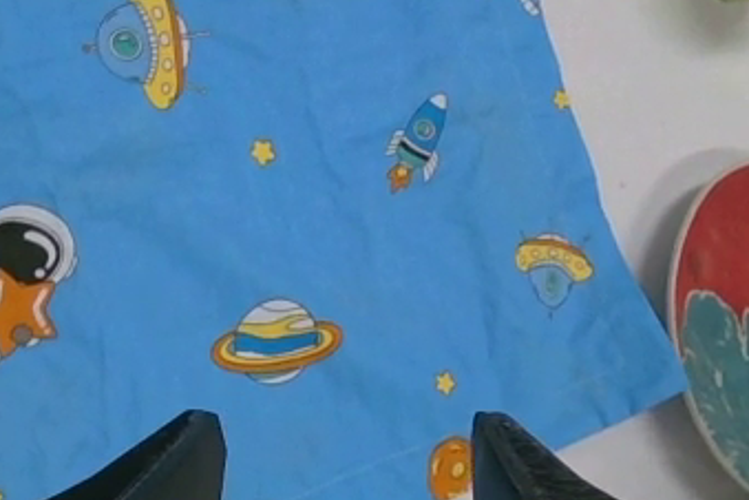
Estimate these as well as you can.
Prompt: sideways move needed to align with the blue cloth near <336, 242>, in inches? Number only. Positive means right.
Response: -0.5

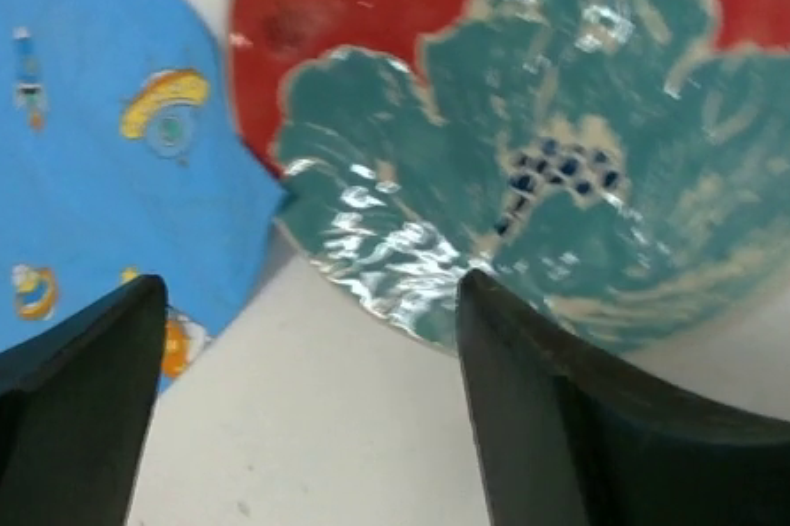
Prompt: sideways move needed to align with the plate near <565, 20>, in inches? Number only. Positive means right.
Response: 3.1

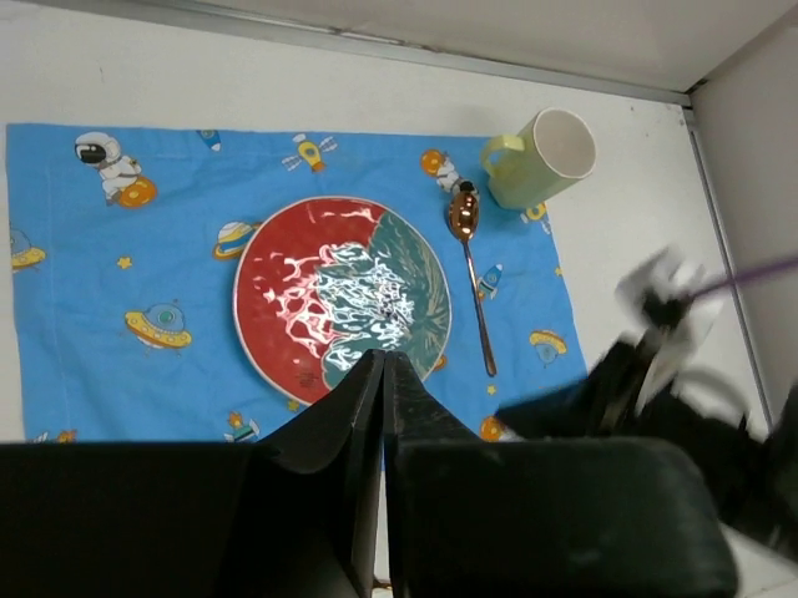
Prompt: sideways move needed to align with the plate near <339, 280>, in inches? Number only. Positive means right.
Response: -2.2

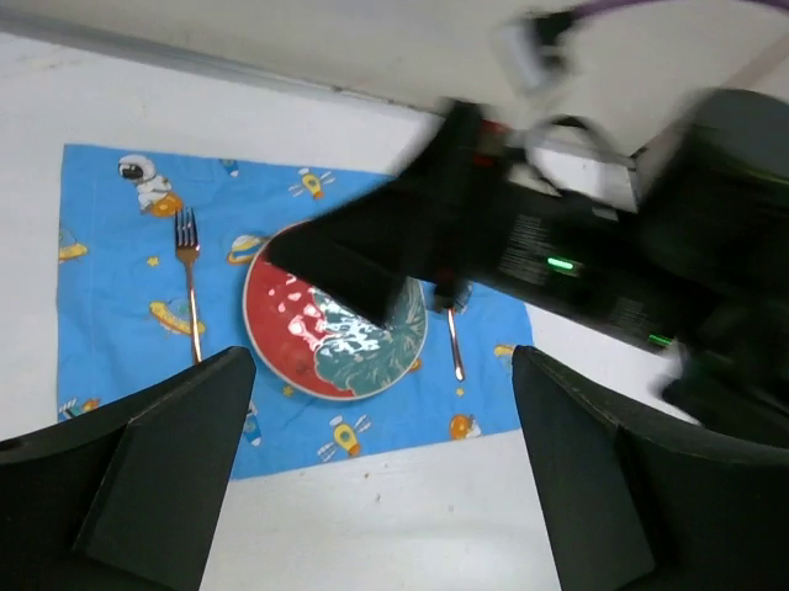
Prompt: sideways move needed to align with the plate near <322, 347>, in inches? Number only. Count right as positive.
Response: -3.0

